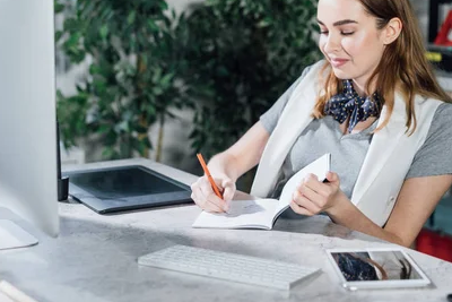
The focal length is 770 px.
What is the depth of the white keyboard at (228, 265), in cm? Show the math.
Endpoints: (148, 253), (305, 279)
True span ≈ 23.8 cm
Apparent span = √((305 - 148)² + (279 - 253)²) = 159 px
Distance = focal length × true span / apparent span = 770 × 23.8 / 159 = 115.3 cm
